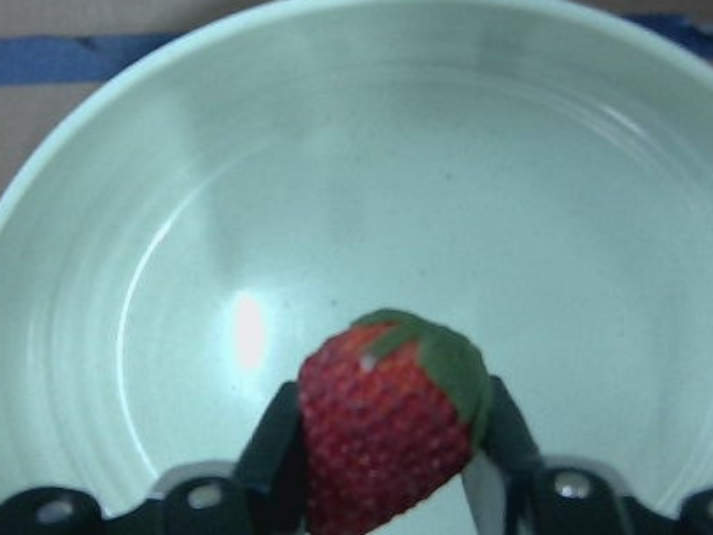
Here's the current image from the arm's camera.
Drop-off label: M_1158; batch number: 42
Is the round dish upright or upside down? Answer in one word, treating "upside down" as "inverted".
Upright
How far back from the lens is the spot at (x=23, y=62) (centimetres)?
approx. 17.0 cm
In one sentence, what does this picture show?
A gripper with dark fingers holds a red strawberry with a green leafy top over a pale mint-green round dish.
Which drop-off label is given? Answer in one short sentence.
The drop-off label is M_1158.
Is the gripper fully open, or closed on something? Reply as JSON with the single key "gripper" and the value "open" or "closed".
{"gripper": "closed"}
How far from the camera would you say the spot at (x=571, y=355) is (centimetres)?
approx. 19.9 cm
